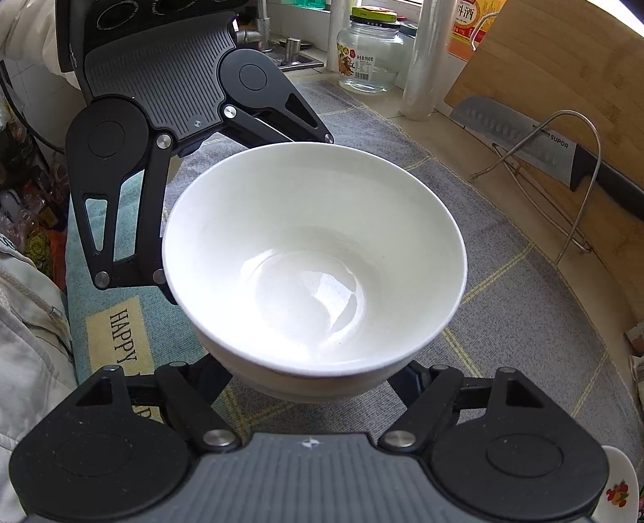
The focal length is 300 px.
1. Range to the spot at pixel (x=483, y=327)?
21.6 centimeters.
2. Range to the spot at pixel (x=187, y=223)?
10.4 centimeters.
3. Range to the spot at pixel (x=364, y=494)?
3.8 centimeters.
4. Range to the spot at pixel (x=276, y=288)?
13.4 centimeters.
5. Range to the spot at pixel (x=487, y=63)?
27.9 centimeters.
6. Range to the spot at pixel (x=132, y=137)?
11.1 centimeters.
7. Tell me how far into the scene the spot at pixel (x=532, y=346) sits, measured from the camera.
20.7 centimeters.
